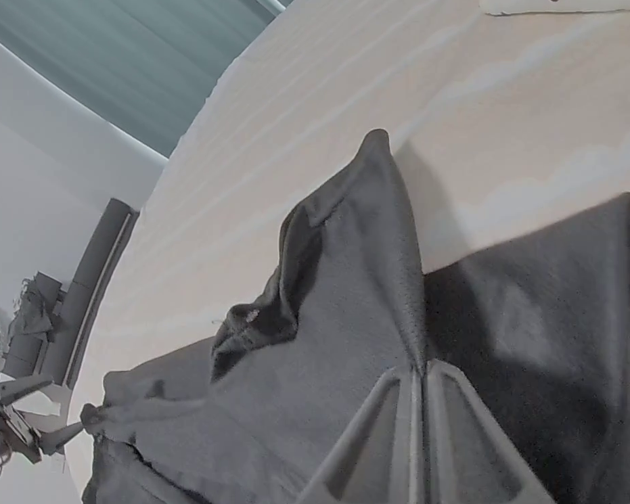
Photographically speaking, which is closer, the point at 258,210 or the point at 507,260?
the point at 507,260

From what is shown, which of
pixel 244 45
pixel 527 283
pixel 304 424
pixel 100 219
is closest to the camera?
pixel 527 283

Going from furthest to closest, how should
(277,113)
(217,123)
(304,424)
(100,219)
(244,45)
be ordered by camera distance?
(100,219), (244,45), (217,123), (277,113), (304,424)

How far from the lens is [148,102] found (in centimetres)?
205.3

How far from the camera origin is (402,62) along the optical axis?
0.226 m

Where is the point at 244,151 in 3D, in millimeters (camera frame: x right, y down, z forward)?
(-95, -127, 453)

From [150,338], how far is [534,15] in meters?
0.504

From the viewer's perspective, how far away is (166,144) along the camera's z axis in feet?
7.895

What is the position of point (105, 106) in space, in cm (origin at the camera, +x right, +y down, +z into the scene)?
(-144.5, -88.2, 213.2)

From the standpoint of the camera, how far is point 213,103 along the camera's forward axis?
106.5cm

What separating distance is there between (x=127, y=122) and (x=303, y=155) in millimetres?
2466

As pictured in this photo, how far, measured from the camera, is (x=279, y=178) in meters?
0.309

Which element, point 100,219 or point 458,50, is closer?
point 458,50

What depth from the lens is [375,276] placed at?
140 millimetres

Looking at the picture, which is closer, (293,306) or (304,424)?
(304,424)

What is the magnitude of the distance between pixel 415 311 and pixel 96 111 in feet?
9.069

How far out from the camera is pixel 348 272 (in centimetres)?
15.6

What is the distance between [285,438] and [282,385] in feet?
0.078

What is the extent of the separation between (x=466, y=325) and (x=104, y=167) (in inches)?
107.51

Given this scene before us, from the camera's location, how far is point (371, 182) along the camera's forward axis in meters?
0.162

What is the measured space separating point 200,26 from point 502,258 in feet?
6.256

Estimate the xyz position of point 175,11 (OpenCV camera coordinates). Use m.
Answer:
(-0.750, -1.113, 1.469)

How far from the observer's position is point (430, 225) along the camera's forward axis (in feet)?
0.469
